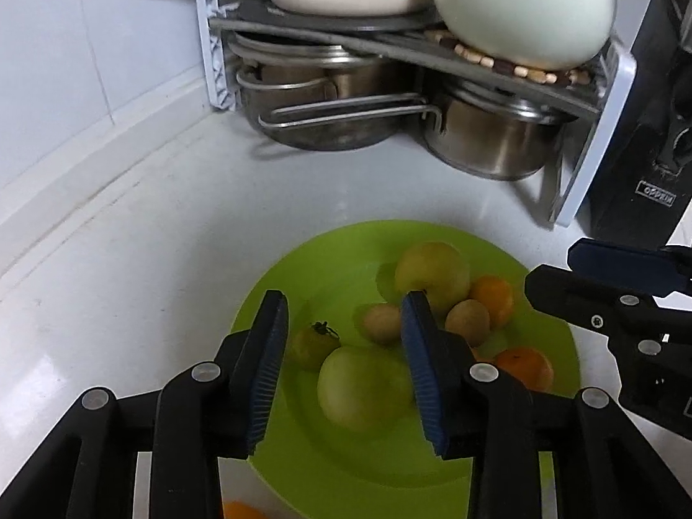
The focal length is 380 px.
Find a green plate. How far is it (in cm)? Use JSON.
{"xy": [385, 490], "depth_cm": 15.5}
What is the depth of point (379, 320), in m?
0.217
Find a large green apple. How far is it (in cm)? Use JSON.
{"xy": [436, 269], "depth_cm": 22.0}
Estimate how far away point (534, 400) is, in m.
0.070
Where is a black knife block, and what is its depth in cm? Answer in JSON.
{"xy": [640, 201], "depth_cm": 25.9}
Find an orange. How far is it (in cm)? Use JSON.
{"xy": [526, 364], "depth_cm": 17.9}
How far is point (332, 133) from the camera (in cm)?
36.6
